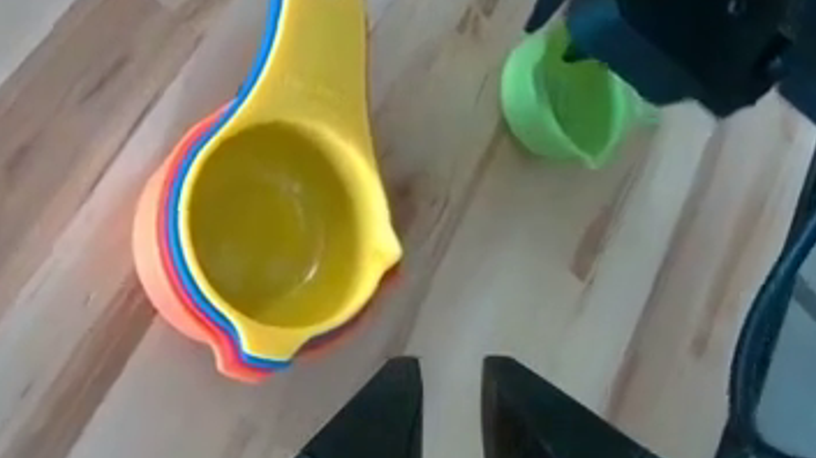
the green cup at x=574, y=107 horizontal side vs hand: right
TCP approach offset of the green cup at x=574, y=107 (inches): 11.0
